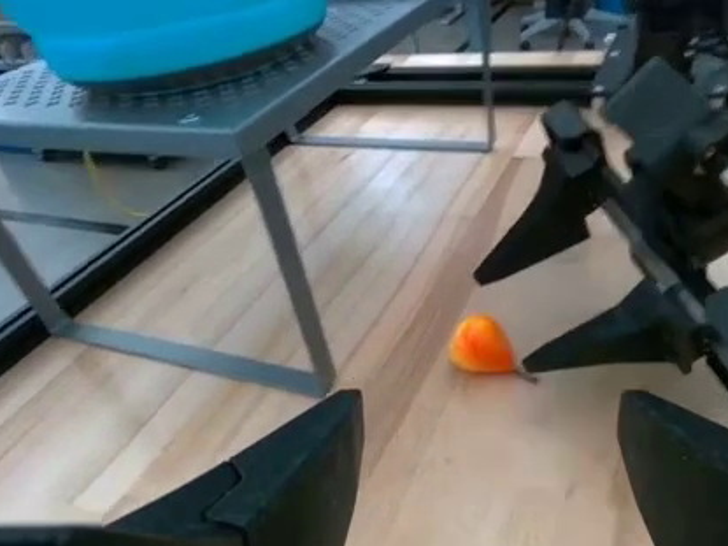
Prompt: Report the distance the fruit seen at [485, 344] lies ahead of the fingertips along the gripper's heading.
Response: 0.183 m

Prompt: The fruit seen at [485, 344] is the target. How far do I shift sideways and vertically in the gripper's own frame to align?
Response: 0.011 m right; 0.059 m down

